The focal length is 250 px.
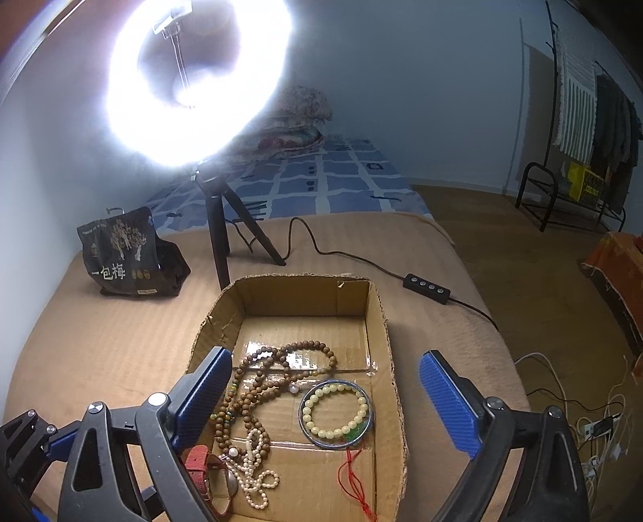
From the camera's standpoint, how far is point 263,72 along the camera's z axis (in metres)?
0.17

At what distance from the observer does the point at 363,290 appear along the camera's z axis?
0.27 meters

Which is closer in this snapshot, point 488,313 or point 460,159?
point 488,313

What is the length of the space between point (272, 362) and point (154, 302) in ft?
0.82

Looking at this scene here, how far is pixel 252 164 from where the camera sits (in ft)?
3.07

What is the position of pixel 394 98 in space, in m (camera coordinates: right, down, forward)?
(0.423, -1.087, 1.157)

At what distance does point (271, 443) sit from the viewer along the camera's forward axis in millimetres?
188

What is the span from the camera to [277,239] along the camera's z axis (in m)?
0.45

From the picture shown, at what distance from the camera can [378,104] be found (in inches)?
46.79

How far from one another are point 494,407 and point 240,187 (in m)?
0.82

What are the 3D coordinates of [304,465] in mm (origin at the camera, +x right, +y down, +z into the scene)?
(-17, 164, 171)

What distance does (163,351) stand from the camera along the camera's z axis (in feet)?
0.89

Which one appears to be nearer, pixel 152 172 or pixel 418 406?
pixel 418 406

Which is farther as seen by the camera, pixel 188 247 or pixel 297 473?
pixel 188 247

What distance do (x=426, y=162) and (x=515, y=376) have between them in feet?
5.17

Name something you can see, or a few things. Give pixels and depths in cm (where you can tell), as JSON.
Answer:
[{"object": "pale yellow bead bracelet", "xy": [336, 412]}, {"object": "red-strap watch", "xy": [201, 462]}, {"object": "black tripod", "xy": [217, 224], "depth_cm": 29.9}, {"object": "white pearl strand", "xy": [249, 479]}, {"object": "red cord", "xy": [356, 482]}, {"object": "brown bead necklace", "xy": [265, 382]}]

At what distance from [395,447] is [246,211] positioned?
32.8 cm

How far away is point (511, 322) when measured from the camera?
66.2 cm
